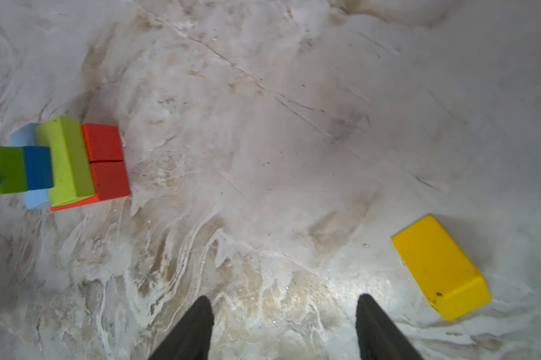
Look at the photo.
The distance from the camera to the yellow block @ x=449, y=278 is 130 millimeters.
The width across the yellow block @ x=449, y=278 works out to 29 millimeters.
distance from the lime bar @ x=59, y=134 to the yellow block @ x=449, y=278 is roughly 274 millimeters
